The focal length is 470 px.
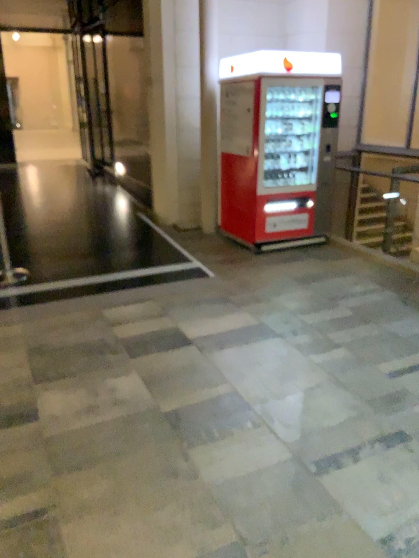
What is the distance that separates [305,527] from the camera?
1835mm

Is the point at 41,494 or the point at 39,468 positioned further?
the point at 39,468

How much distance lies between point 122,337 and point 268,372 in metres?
1.10

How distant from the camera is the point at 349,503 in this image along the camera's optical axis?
1.95 m

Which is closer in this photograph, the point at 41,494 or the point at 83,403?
the point at 41,494

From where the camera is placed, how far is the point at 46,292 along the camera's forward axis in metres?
4.15

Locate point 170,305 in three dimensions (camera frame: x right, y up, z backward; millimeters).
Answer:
(-315, -266, -3900)

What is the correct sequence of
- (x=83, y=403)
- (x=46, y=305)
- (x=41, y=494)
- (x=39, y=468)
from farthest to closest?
(x=46, y=305)
(x=83, y=403)
(x=39, y=468)
(x=41, y=494)

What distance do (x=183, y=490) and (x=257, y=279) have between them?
8.77ft

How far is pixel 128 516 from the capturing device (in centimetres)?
189

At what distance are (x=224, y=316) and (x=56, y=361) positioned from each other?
130 centimetres

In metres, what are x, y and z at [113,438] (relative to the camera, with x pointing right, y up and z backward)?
(-0.47, -0.82, -2.35)

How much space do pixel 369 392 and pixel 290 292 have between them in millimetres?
1578

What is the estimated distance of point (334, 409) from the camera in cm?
255

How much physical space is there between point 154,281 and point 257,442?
233 cm

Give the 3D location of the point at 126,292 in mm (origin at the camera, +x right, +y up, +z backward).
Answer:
(-721, -169, -4172)

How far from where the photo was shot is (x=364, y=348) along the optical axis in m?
3.18

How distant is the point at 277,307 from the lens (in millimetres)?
3857

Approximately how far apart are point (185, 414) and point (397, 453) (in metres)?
1.06

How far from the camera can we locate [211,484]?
2055 mm

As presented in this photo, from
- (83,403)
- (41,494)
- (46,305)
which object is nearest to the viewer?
(41,494)

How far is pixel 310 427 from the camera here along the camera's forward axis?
2414mm
